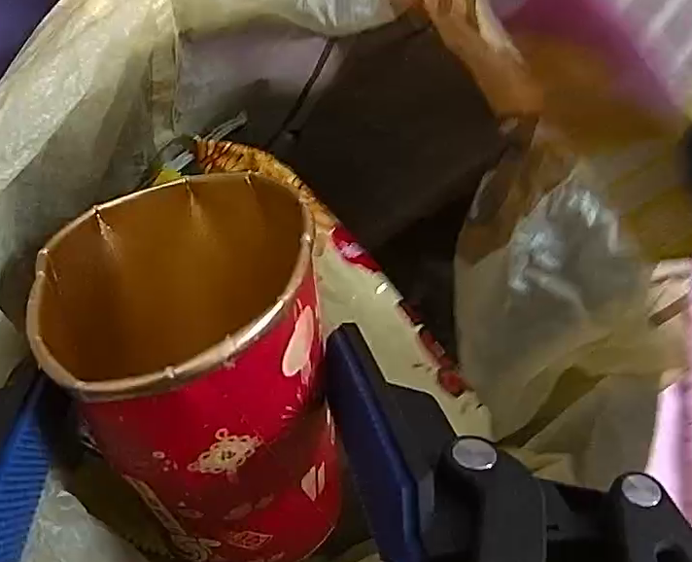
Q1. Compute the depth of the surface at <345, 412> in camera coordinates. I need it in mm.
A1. 108 mm

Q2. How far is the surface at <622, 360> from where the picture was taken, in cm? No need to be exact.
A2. 18 cm

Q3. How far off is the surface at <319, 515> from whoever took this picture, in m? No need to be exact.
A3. 0.13 m

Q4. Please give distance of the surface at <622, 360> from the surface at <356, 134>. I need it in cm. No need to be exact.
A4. 13 cm

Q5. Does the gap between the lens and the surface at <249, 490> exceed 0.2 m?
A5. no

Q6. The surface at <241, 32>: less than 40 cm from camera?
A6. yes

